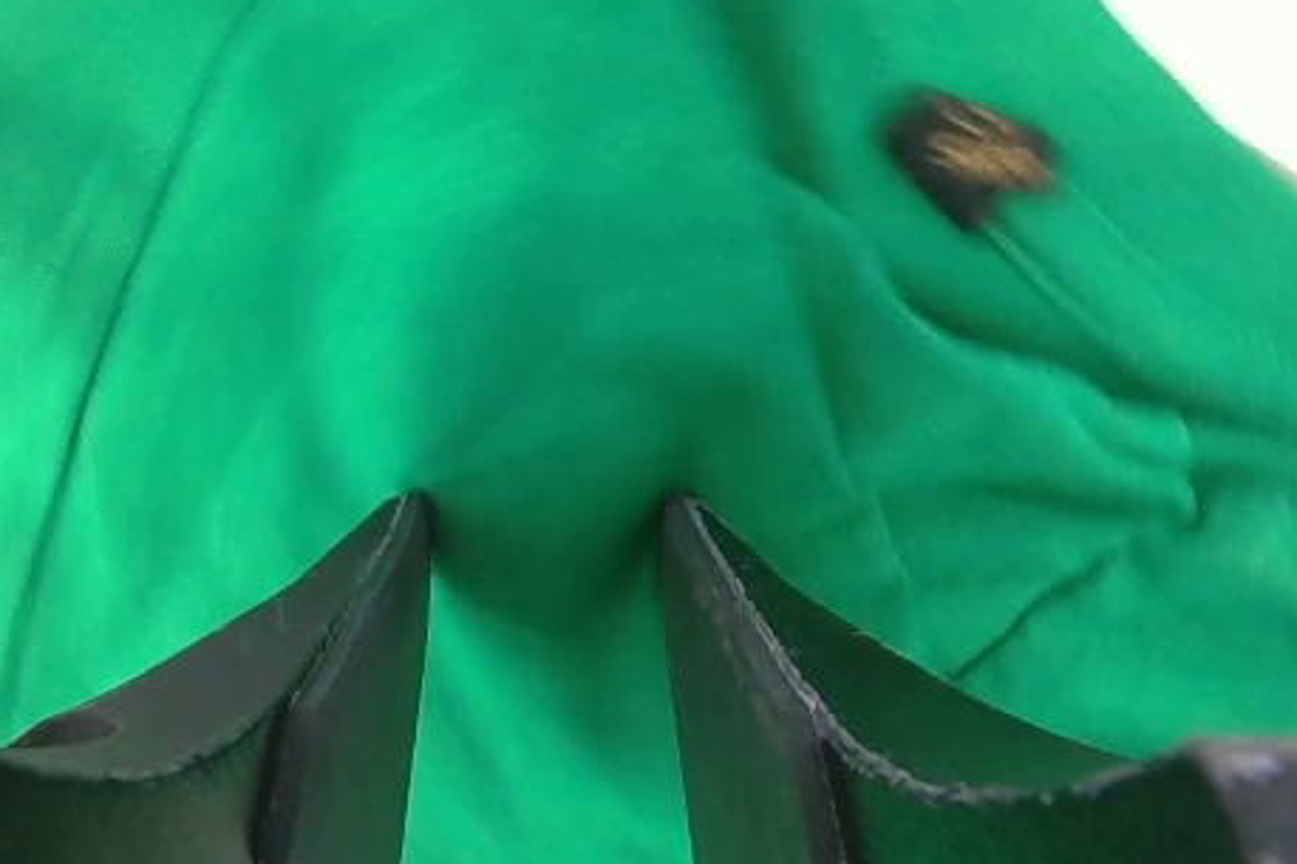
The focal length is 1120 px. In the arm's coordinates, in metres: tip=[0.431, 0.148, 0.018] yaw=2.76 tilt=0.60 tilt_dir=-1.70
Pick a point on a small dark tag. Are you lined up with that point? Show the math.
Small dark tag: pixel (967, 154)
Going straight down, the gripper lands at: (541, 525)
Gap right in the picture: about 0.049 m
Gap up in the picture: about 0.049 m
Picture right, in the arm's axes = (cos(yaw), sin(yaw)) = (cos(2.76), sin(2.76)) = (-0.928, 0.372)
Picture up, in the arm's axes = (-sin(yaw), cos(yaw)) = (-0.372, -0.928)
Move = gap right * picture right + gap up * picture up = 0.049 * (-0.928, 0.372) + 0.049 * (-0.372, -0.928) = (-0.064, -0.027) m
Target = tip + move = (0.431, 0.148) + (-0.064, -0.027) = (0.367, 0.121) m
Distance to move = sqrt((-0.064)^2 + (-0.027)^2) = 0.069 m
Lined up (within 0.02 m)? 0.069 >= 0.02, so no
